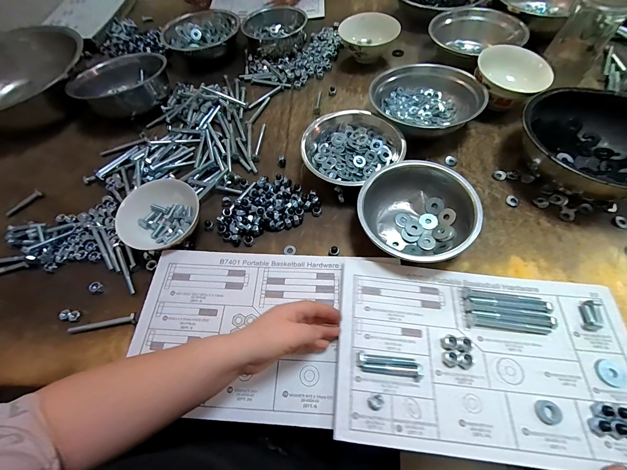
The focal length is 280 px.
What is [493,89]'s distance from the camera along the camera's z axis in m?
0.553

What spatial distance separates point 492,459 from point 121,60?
1.068m

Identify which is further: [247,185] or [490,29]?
[490,29]

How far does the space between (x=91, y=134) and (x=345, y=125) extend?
0.596 meters

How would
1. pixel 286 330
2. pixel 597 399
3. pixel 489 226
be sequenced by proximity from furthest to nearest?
pixel 489 226 > pixel 597 399 > pixel 286 330

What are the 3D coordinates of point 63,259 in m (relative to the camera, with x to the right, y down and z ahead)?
(-0.435, 0.043, 0.482)

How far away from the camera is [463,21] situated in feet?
2.257

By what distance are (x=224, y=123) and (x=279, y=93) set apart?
0.163 m

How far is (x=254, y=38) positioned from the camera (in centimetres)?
78.7

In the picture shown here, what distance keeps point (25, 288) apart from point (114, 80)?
555mm

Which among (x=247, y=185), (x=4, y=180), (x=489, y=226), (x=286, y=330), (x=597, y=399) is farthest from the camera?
(x=4, y=180)

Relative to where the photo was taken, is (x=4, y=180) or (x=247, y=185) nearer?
(x=247, y=185)

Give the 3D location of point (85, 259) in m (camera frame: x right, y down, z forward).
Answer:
(-0.398, 0.043, 0.484)

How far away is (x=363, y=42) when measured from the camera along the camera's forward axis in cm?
73.2

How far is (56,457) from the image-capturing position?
0.211m

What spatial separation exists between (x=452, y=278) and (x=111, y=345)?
0.514 m

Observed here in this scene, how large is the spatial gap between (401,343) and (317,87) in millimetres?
622

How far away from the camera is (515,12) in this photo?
2.245 ft

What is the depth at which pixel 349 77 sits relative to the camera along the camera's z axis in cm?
71.7

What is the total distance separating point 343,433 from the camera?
0.312 meters

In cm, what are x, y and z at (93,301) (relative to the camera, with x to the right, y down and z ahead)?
(-35.5, 10.7, 44.7)

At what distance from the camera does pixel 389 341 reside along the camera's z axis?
36.4 centimetres

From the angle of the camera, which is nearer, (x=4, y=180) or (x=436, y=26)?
(x=4, y=180)
